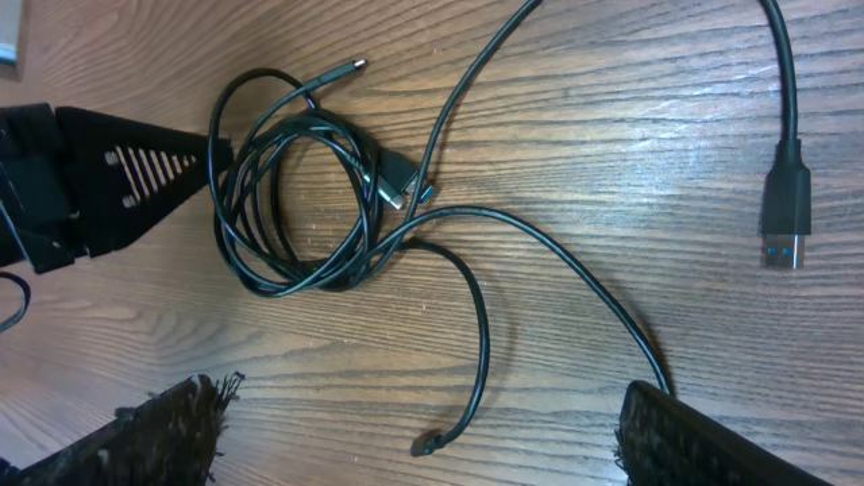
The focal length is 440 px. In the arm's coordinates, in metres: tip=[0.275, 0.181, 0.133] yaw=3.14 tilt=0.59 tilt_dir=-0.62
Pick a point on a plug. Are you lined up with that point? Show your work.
Plug: at (785, 203)
Going straight down, the gripper lands at: (566, 286)
Gap right in the image ≈ 0.084 m
Gap up in the image ≈ 0.043 m
Image right, in the arm's axes = (cos(yaw), sin(yaw)) = (cos(3.14), sin(3.14)) = (-1.000, 0.002)
Image up, in the arm's axes = (-sin(yaw), cos(yaw)) = (-0.002, -1.000)
Move = gap right · image right + gap up · image up = 0.084 · (-1.000, 0.002) + 0.043 · (-0.002, -1.000) = (-0.084, -0.043) m
Goal = tip + move = (0.275, 0.181) + (-0.084, -0.043) = (0.191, 0.138) m
Distance to move = √((-0.084)² + (-0.043)²) = 0.094 m
Lined up (within 0.02 m)? 0.094 ≥ 0.02, so no
